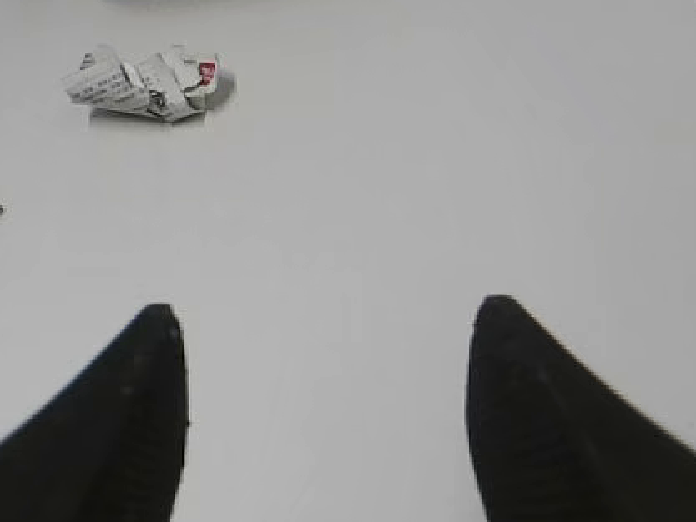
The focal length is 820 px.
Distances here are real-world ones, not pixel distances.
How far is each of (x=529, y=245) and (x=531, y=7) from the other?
0.537ft

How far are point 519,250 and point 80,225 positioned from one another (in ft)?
0.696

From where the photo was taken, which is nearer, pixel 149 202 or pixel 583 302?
pixel 583 302

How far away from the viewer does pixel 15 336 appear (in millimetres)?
373

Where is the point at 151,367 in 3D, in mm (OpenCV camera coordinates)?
(-24, 13, 100)

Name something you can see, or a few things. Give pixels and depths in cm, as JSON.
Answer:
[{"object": "crumpled white printed paper wad", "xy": [147, 82], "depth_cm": 42.5}]

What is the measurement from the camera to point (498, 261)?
1.233ft

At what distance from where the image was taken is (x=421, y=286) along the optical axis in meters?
0.372

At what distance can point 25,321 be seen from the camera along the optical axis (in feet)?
1.235

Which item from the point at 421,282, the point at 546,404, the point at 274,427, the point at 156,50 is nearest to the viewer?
the point at 546,404

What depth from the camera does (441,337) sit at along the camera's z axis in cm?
35.7

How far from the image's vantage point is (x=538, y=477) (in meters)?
0.092

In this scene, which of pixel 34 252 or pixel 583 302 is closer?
pixel 583 302

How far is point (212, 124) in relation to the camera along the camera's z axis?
433 millimetres

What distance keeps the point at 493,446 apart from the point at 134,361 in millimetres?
47

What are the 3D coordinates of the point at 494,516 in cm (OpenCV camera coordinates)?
(1.9, 3.3, 11.2)

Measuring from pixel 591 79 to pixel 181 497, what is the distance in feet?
0.947

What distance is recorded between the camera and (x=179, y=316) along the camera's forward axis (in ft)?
1.220
